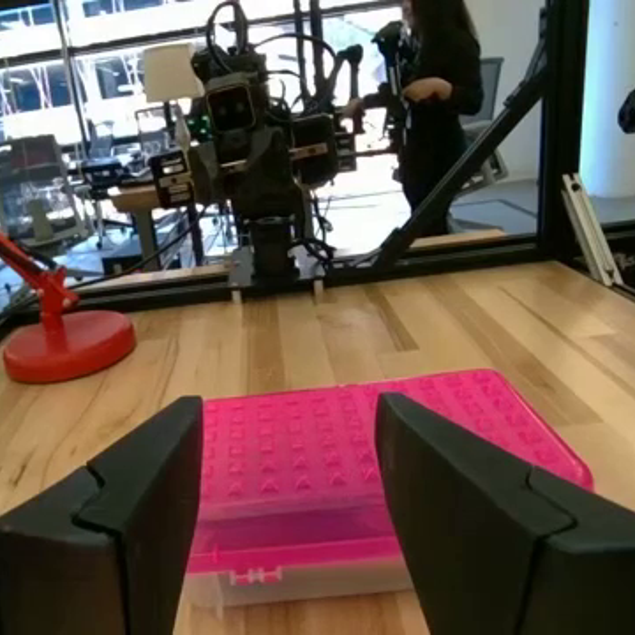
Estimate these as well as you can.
the pink lid at pixel (x=293, y=512) side relative to gripper (left/right): right
the pink lid at pixel (x=293, y=512) depth value: 27.2 centimeters
